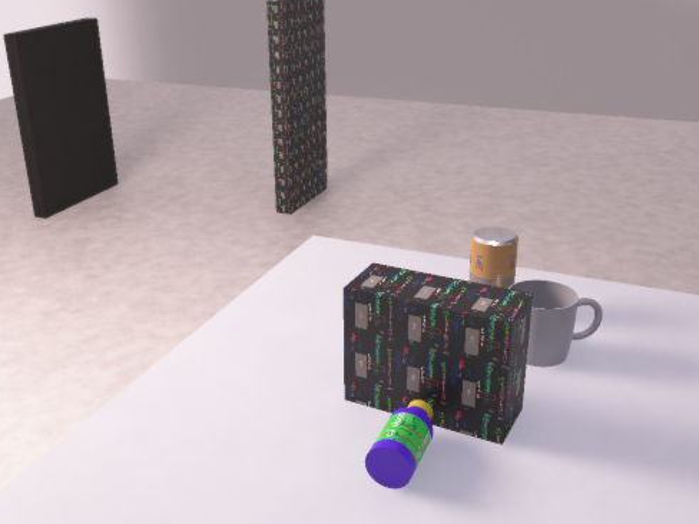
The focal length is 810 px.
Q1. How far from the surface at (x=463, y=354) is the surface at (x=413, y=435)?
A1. 4.3 in

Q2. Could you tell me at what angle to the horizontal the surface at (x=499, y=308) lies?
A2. 0 deg

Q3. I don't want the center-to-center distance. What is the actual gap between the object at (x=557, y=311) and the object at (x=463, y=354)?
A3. 3.9 in

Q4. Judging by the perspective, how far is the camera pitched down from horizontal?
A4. 24 deg

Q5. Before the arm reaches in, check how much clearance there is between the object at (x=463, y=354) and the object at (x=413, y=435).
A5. 0.5 in

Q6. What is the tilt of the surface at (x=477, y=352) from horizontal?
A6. 90 deg

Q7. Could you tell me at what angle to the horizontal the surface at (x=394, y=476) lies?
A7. 90 deg

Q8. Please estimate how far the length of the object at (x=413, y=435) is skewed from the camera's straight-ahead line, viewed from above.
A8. 22 deg

